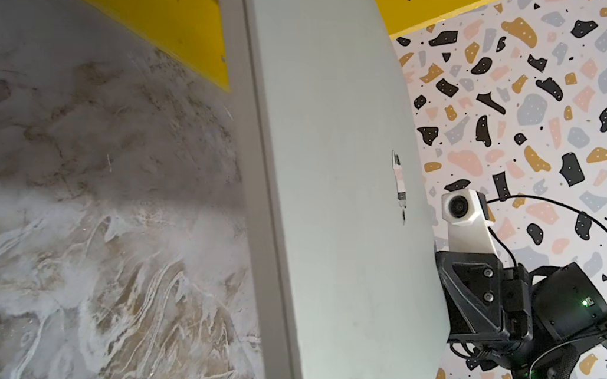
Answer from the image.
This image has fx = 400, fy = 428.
the spot at (495, 85) depth: 75 cm
camera distance the spot at (240, 290) minus the spot at (327, 101): 39 cm
the spot at (367, 352) range from camera: 10 cm
closer to viewer the spot at (23, 137) vs the spot at (557, 237): the spot at (23, 137)
